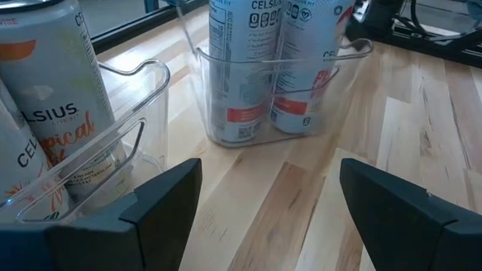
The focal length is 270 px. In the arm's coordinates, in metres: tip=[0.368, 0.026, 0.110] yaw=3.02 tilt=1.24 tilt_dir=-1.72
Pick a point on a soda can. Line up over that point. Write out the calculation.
Soda can: at (38, 47)
Going straight down, the gripper lands: below the picture
Gap right in the picture ≈ -0.117 m
Gap up in the picture ≈ 0.052 m
Picture right, in the arm's axes = (cos(yaw), sin(yaw)) = (cos(3.02), sin(3.02)) = (-0.993, 0.121)
Picture up, in the arm's axes = (-sin(yaw), cos(yaw)) = (-0.121, -0.993)
Move = gap right * picture right + gap up * picture up = -0.117 * (-0.993, 0.121) + 0.052 * (-0.121, -0.993) = (0.110, -0.066) m
Target = tip + move = (0.368, 0.026) + (0.110, -0.066) = (0.478, -0.040) m
Distance to move = sqrt(0.110^2 + (-0.066)^2) = 0.128 m
Lined up already (within 0.02 m)? 0.128 >= 0.02, so no
